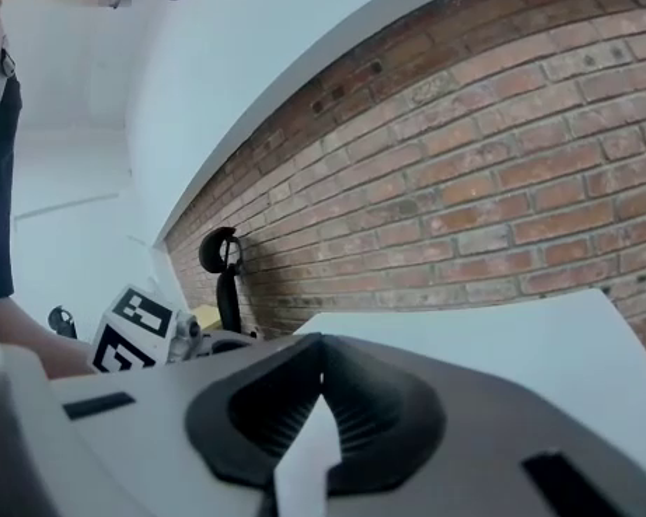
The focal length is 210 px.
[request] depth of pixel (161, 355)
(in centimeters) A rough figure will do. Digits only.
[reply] 15
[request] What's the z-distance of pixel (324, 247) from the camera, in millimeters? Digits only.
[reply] 632
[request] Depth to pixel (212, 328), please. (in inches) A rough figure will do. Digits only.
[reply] 42
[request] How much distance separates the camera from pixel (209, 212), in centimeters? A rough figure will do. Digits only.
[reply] 102
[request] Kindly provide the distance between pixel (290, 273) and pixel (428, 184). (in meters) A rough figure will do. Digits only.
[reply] 0.54
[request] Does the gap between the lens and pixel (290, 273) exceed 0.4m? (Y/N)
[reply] Y.
